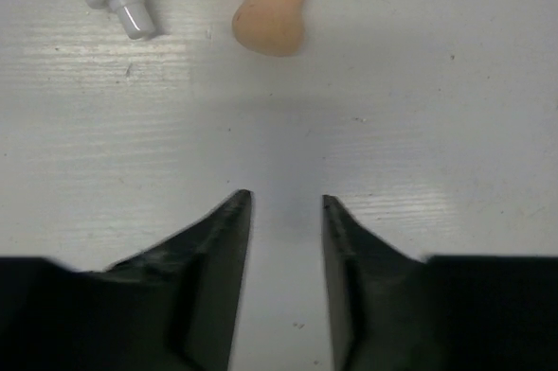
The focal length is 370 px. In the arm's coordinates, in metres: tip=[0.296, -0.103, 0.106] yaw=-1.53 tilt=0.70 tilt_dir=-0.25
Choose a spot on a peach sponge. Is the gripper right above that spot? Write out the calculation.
Peach sponge: at (271, 1)
Going straight down, the gripper lands at: (256, 155)
Error right in the picture ~ 0.005 m
Error up in the picture ~ 0.087 m
Picture right, in the arm's axes = (cos(yaw), sin(yaw)) = (cos(-1.53), sin(-1.53)) = (0.041, -0.999)
Picture up, in the arm's axes = (-sin(yaw), cos(yaw)) = (0.999, 0.041)
Move = error right * picture right + error up * picture up = 0.005 * (0.041, -0.999) + 0.087 * (0.999, 0.041) = (0.087, -0.001) m
Target = tip + move = (0.296, -0.103) + (0.087, -0.001) = (0.383, -0.104) m
Distance to move = sqrt(0.087**2 + (-0.001)**2) = 0.087 m
Lined up (within 0.02 m)? 0.087 >= 0.02, so no
